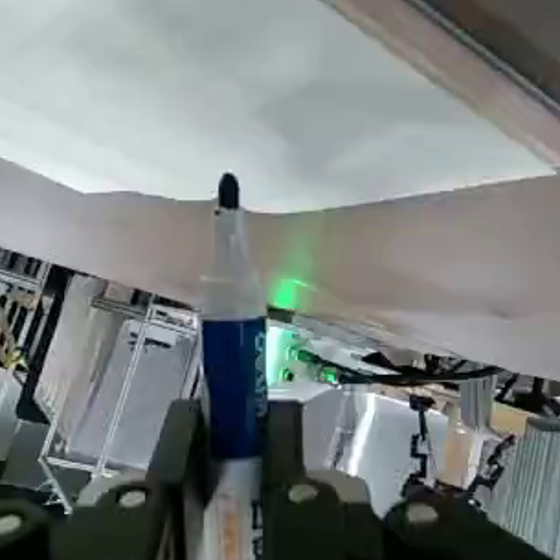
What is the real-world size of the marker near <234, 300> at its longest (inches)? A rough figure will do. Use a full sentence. The true length of the marker near <234, 300>, not its pixel size, is 2 inches.
